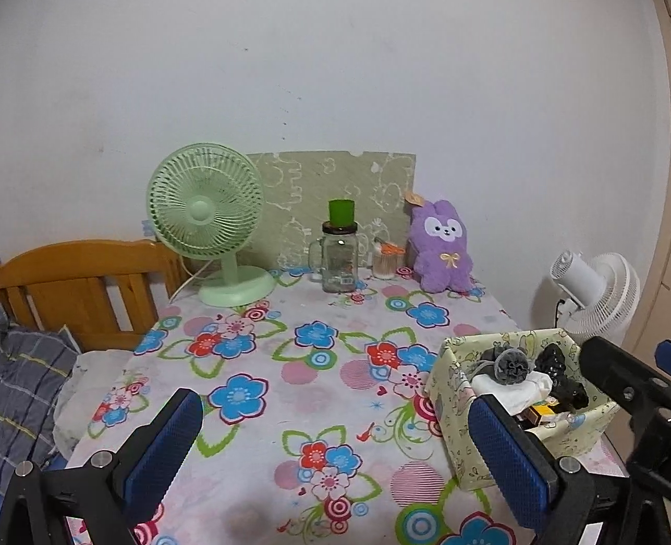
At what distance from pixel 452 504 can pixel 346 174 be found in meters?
0.664

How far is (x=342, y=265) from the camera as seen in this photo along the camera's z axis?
25.53 inches

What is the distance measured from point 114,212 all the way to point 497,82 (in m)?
1.037

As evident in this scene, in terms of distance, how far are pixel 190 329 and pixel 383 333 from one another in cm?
34.9

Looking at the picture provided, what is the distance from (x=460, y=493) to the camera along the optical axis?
0.837 ft

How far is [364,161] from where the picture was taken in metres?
0.706

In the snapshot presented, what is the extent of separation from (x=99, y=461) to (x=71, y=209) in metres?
0.955

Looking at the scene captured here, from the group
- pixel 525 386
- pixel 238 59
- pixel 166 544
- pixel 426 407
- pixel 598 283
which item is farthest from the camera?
pixel 598 283

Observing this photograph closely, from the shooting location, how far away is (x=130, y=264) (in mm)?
723

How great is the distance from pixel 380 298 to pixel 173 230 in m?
0.420

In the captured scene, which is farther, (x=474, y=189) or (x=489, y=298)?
(x=474, y=189)

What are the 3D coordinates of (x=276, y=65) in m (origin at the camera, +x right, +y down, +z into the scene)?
(-0.129, -0.468, 0.602)

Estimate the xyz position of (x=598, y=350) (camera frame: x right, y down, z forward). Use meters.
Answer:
(0.109, 0.029, 0.097)

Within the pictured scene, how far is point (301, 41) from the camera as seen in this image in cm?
58.1

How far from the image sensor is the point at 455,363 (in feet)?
1.018

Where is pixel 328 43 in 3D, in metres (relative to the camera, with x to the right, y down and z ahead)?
(-0.015, -0.517, 0.586)

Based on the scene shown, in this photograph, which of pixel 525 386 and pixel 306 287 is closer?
pixel 525 386

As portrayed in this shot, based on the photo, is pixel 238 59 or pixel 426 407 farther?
pixel 238 59

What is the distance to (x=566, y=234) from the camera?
0.793 meters

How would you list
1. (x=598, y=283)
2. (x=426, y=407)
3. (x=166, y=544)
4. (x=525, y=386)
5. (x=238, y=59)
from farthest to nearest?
(x=598, y=283) → (x=238, y=59) → (x=426, y=407) → (x=525, y=386) → (x=166, y=544)

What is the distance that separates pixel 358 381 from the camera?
16.76 inches

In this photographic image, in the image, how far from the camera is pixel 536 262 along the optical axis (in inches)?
32.48

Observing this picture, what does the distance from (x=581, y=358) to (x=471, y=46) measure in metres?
0.796
